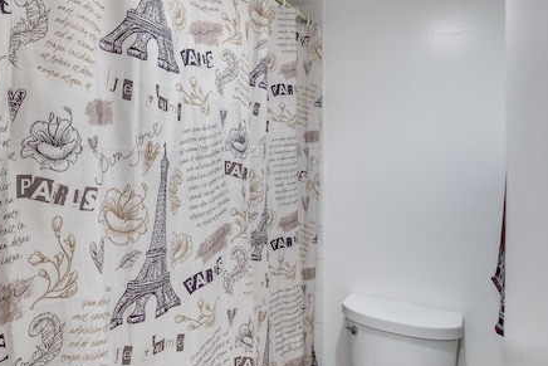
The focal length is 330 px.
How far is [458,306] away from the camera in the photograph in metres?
1.51

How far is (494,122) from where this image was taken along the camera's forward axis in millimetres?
1427

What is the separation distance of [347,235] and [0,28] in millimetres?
1566

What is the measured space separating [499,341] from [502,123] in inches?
34.5

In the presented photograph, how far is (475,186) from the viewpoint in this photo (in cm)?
147

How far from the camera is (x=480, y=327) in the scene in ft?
4.86

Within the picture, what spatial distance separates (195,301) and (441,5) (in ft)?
5.25

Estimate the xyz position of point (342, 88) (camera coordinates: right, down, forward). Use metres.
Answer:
(0.35, -0.49, 1.69)

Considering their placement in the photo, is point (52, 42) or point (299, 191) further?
point (299, 191)

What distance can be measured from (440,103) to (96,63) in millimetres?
1401

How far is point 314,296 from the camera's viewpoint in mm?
1778

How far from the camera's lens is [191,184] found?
1050mm

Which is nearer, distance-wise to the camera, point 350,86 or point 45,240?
point 45,240

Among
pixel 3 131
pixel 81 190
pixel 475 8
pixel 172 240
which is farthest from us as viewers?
pixel 475 8

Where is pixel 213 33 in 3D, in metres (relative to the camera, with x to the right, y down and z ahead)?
(-0.22, -0.53, 1.09)

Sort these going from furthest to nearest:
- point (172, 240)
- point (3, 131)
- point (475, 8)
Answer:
point (475, 8) → point (172, 240) → point (3, 131)

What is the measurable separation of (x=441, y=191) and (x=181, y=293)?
46.5 inches

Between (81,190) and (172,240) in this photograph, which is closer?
(81,190)

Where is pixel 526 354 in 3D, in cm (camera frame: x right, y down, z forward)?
(30, 20, 43)

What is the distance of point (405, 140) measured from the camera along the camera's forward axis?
1579 millimetres

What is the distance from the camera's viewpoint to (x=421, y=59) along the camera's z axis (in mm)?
1526

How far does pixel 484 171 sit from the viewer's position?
1453mm

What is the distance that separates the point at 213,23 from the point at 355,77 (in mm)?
845
